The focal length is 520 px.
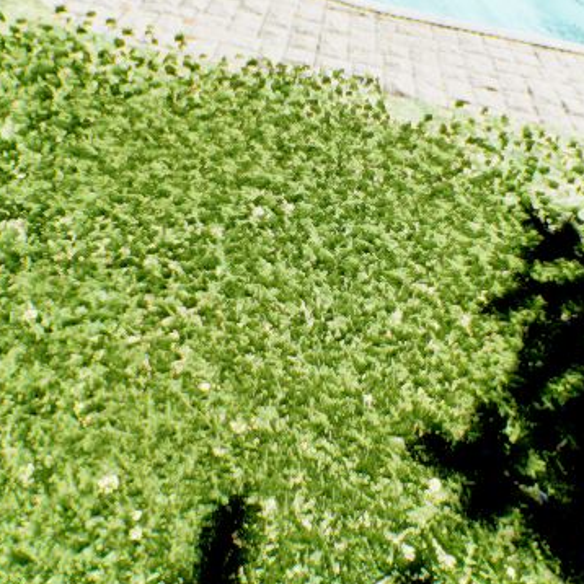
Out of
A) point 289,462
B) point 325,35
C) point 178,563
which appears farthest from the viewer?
point 325,35

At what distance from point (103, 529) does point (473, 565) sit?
181cm

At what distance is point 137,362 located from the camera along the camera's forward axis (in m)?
3.20

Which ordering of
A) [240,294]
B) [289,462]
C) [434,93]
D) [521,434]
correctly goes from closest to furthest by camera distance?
[289,462] < [521,434] < [240,294] < [434,93]

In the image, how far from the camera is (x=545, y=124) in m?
5.67

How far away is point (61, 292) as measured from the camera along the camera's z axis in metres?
3.46

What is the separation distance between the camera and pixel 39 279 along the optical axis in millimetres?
3464

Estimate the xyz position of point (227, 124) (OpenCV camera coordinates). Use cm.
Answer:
(-60, -158, 480)

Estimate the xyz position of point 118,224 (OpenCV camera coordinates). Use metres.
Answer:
(-1.25, -0.52, 3.89)

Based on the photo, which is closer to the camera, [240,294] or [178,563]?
[178,563]

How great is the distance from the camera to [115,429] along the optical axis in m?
2.94

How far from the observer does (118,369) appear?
3.18 m

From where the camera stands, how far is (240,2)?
673 cm

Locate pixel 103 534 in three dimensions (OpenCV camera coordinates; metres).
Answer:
(-0.85, 1.09, 2.68)

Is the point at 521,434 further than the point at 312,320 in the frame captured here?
No

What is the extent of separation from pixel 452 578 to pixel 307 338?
1493 mm

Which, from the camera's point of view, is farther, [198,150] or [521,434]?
[198,150]

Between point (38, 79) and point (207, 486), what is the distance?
4129mm

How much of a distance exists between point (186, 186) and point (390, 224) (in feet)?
5.47

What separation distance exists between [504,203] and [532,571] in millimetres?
2988

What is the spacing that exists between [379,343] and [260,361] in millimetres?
788

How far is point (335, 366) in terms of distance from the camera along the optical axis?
3337 mm

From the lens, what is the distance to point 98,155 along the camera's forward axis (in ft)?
14.2
